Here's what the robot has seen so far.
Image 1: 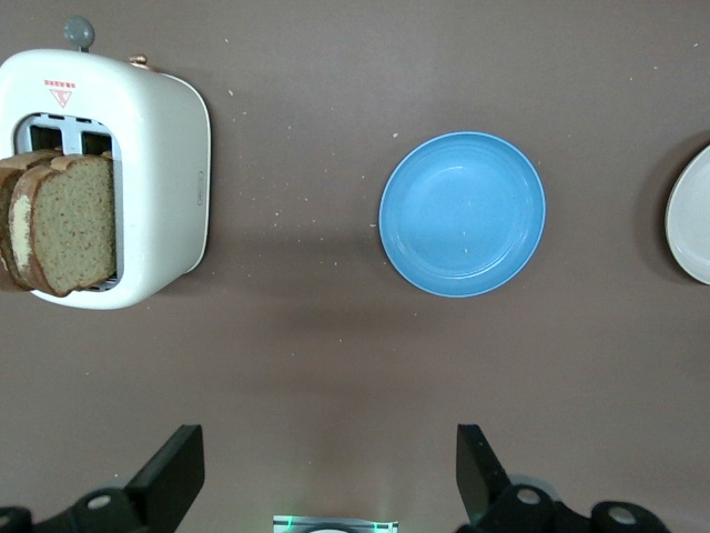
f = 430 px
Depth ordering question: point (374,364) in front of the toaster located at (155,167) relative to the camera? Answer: No
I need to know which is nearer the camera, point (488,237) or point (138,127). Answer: Point (138,127)
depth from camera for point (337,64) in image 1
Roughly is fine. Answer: 487 mm
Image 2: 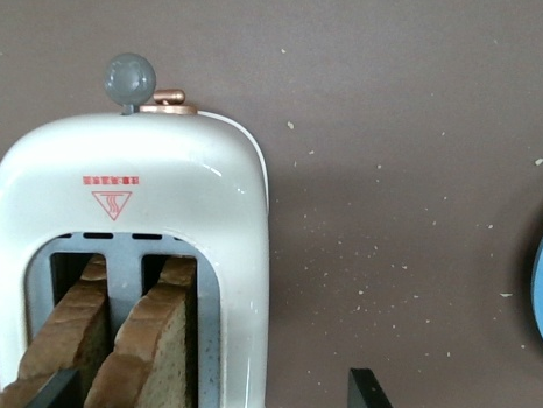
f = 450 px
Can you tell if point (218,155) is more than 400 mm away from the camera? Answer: No
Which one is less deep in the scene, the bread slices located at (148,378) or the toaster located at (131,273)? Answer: The bread slices
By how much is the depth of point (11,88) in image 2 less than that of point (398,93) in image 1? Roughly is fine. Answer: 161 mm
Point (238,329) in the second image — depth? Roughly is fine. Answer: 205 mm
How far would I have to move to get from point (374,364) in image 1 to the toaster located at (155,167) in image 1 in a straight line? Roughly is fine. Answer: 370 mm
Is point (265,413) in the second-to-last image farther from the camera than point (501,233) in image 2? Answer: Yes
